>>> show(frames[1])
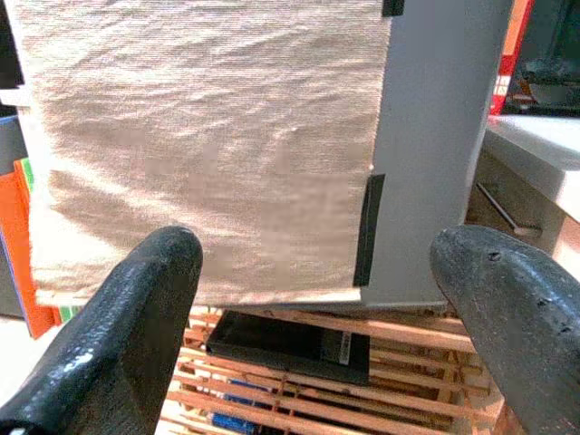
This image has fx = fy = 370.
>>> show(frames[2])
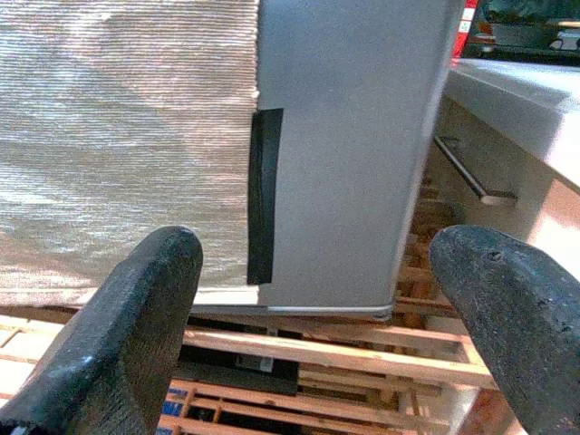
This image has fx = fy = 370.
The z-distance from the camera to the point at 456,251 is 9.0 cm.
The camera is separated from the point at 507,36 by 85.3 cm.
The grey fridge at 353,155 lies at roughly 21.9 cm from the camera.
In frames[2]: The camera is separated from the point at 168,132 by 19.1 cm.
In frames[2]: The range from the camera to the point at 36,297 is 24.8 cm.
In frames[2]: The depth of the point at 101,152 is 19.6 cm.
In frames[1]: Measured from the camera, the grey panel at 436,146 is 30.9 cm away.
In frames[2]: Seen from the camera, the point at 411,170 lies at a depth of 22.5 cm.
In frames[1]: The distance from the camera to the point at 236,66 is 28.5 cm.
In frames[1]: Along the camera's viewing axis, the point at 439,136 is 30.6 cm out.
